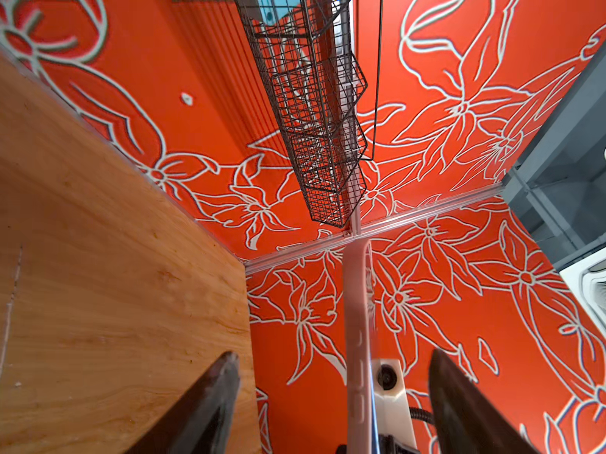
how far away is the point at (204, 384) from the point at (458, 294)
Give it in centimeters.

About 84 cm apart.

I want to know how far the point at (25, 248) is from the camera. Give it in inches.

Looks like 11 in.

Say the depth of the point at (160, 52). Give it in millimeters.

The point at (160, 52) sits about 359 mm away.

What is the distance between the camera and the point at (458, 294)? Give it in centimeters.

Its depth is about 74 cm.

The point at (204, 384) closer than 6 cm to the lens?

No

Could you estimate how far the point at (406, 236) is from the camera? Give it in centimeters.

Its depth is about 85 cm.

